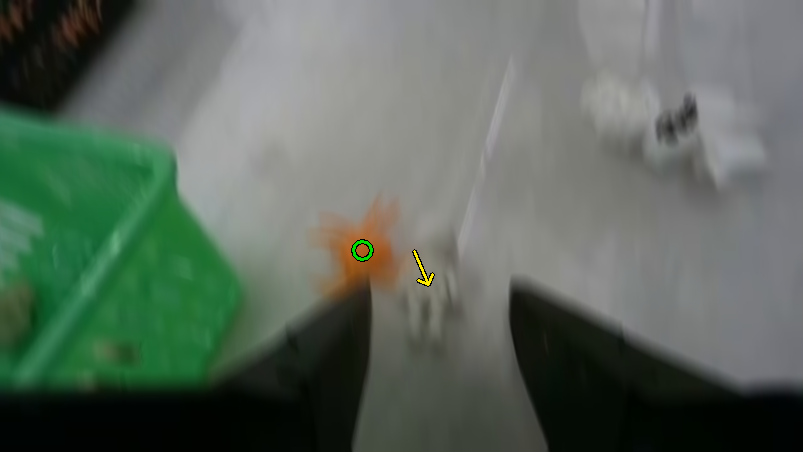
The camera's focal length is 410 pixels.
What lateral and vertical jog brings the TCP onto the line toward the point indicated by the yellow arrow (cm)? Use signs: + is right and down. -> (-0.4, -0.2)
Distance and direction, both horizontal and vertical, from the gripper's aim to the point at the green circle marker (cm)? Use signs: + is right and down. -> (-2.3, -0.6)
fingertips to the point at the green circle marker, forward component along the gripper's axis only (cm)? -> 1.9
